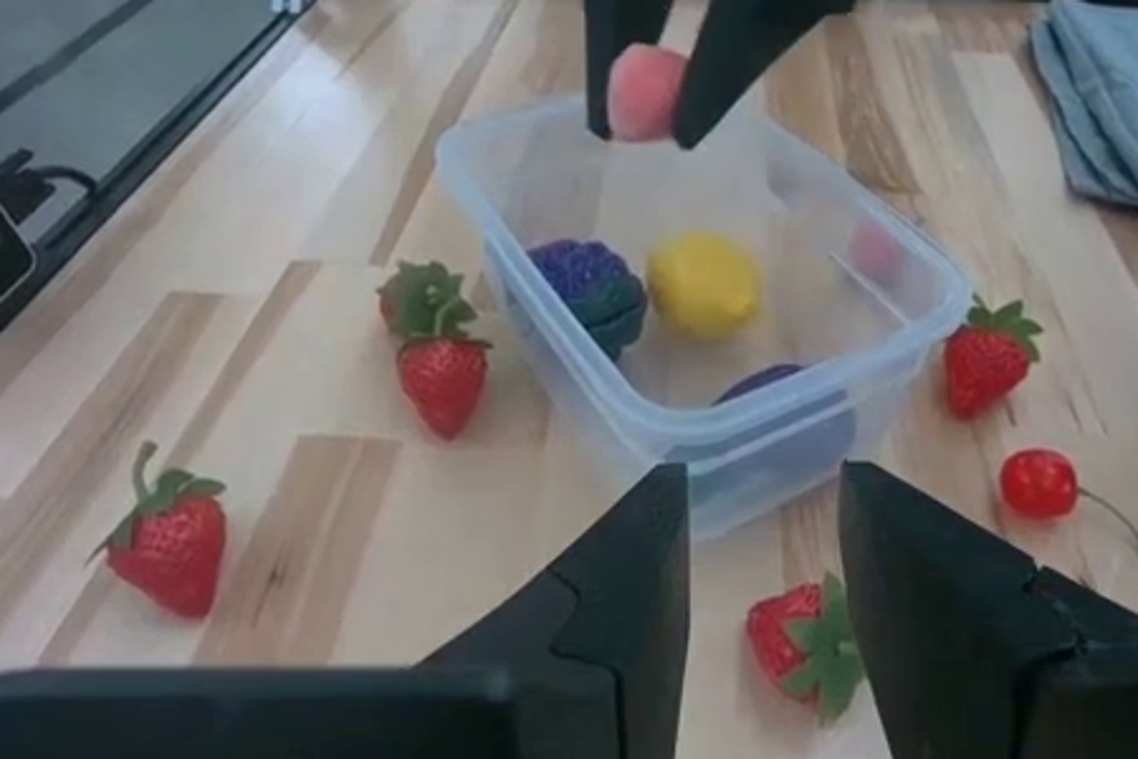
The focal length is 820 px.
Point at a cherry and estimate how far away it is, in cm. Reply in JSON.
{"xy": [1043, 489], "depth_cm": 27.9}
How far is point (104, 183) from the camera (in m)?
0.403
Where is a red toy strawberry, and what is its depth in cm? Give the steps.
Location: (800, 628)
Edge pixels: (789, 593), (830, 718)
Span in the image = sqrt((830 - 789)**2 + (718 - 593)**2) = 132 px
Real span ~ 3.5 cm
Depth = focal length * real span / span in the image = 820 * 3.5 / 132 = 21.7 cm
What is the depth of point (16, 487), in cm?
27.7
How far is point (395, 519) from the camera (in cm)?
27.6
